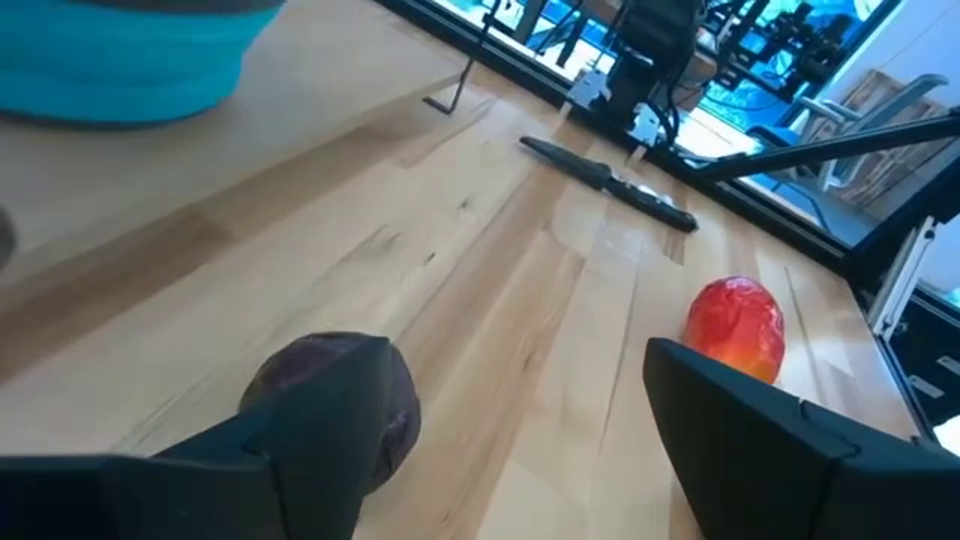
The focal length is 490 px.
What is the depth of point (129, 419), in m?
0.177
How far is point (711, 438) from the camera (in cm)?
8.1
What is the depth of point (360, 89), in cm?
34.5
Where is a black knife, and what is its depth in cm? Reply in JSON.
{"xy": [591, 171], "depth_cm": 49.2}
